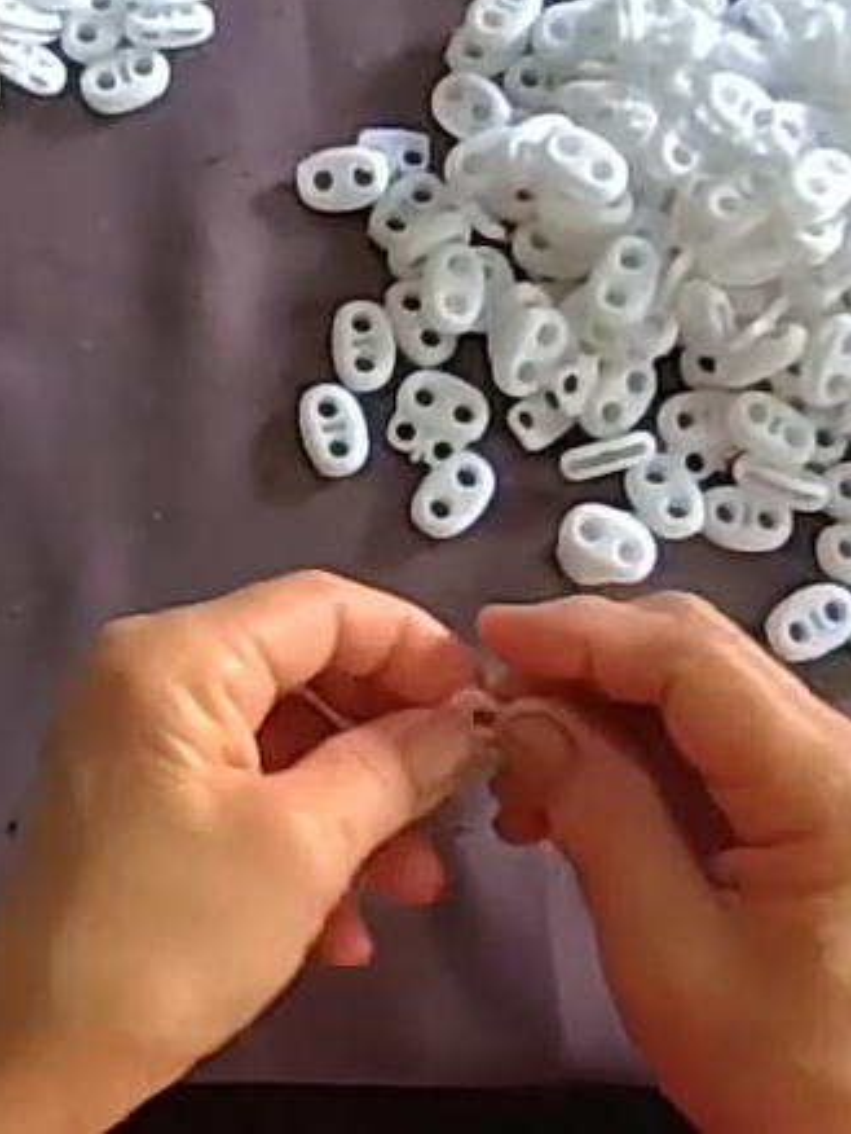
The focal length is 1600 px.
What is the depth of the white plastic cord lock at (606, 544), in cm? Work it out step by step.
Edge pixels: (555, 545), (658, 545)
True span ~ 2.4 cm
Apparent span = 658 - 555 = 103 px
Distance = focal length * true span / apparent span = 1600 * 2.4 / 103 = 37.3 cm
